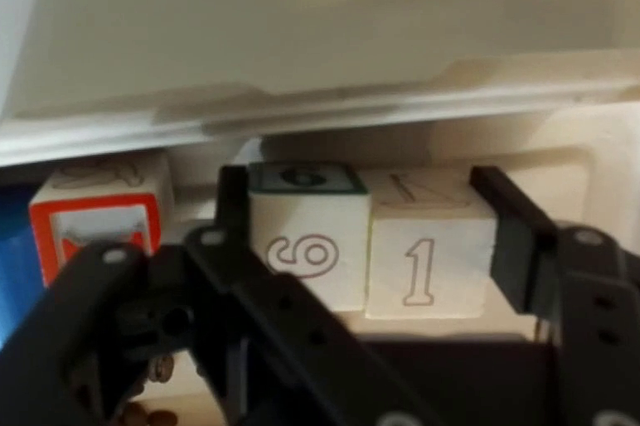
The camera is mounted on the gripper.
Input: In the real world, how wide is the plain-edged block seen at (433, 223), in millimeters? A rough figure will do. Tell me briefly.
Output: I'd say 30 mm.
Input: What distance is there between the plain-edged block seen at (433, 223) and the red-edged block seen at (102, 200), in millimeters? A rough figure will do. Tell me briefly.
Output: About 77 mm.
